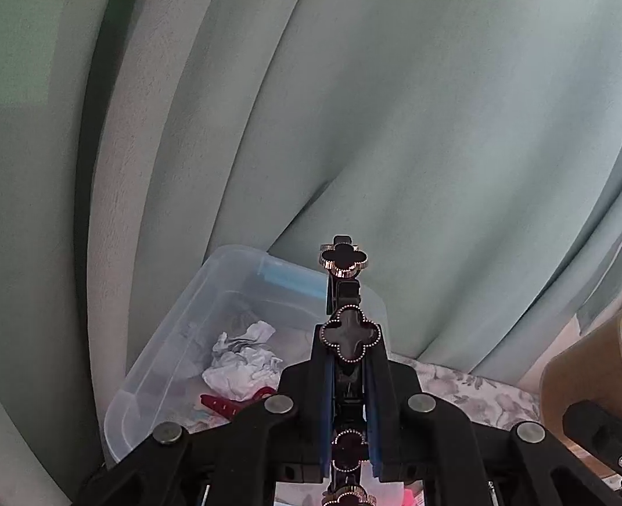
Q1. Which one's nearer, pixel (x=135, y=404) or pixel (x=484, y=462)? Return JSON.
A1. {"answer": "pixel (x=484, y=462)"}

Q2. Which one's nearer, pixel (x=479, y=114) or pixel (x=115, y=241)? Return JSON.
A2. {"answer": "pixel (x=115, y=241)"}

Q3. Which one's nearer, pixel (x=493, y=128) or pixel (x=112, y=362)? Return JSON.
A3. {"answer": "pixel (x=112, y=362)"}

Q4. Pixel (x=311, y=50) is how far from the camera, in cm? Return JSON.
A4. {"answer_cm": 32.2}

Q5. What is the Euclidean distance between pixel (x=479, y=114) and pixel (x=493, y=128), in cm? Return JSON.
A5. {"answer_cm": 2.9}

